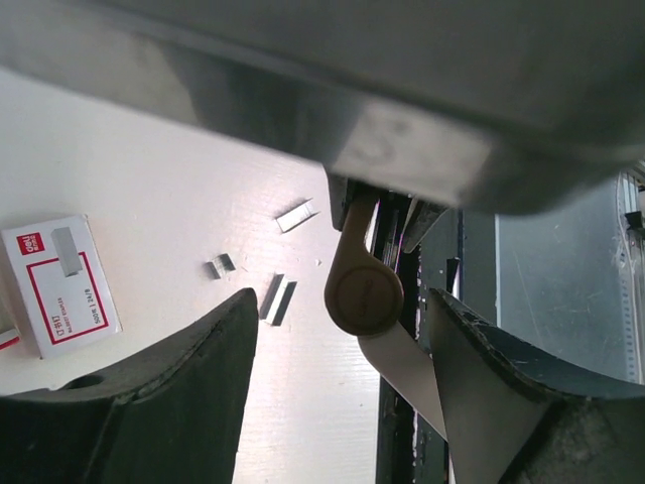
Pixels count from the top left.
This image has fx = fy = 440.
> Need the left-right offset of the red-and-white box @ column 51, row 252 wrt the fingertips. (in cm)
Left 15.2 centimeters.
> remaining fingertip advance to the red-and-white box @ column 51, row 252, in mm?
59 millimeters.
